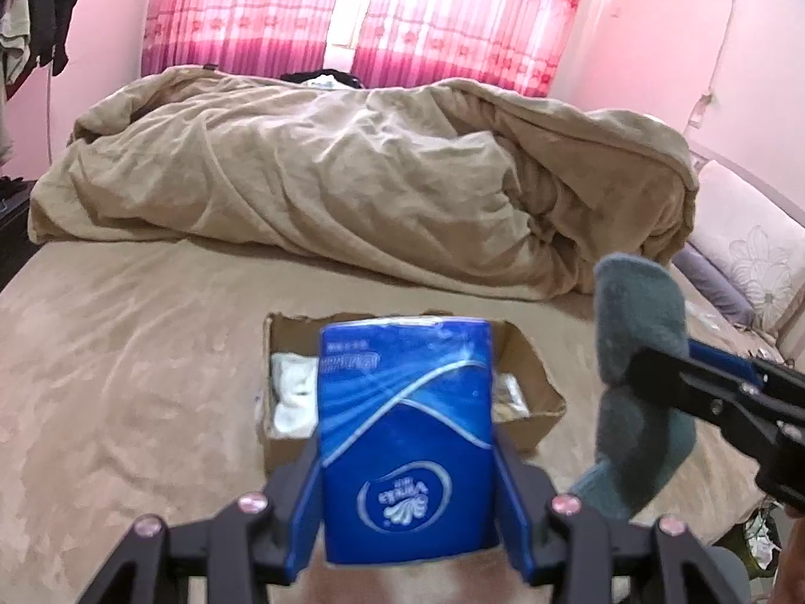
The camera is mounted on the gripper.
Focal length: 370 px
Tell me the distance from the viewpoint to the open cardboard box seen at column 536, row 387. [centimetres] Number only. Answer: 34.4
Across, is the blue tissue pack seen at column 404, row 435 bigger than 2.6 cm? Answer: yep
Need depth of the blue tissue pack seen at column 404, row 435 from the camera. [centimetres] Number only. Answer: 9.8
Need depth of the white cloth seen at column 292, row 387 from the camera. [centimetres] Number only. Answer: 28.9
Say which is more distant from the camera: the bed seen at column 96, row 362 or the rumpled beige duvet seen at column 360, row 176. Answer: rumpled beige duvet
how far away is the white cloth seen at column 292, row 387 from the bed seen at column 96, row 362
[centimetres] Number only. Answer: 22.6
